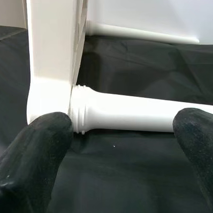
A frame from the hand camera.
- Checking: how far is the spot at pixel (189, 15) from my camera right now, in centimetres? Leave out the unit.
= 64.9
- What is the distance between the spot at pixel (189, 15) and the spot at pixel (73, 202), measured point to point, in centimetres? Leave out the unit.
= 68.9
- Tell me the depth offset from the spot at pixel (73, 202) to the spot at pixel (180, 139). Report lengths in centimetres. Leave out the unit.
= -4.2
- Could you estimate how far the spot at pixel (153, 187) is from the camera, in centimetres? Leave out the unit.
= 15.1
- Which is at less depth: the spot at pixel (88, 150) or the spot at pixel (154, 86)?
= spot at pixel (88, 150)
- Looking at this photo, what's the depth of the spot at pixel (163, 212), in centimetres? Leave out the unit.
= 13.7
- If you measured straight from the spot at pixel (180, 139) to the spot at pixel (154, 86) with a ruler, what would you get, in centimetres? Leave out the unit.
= 23.3
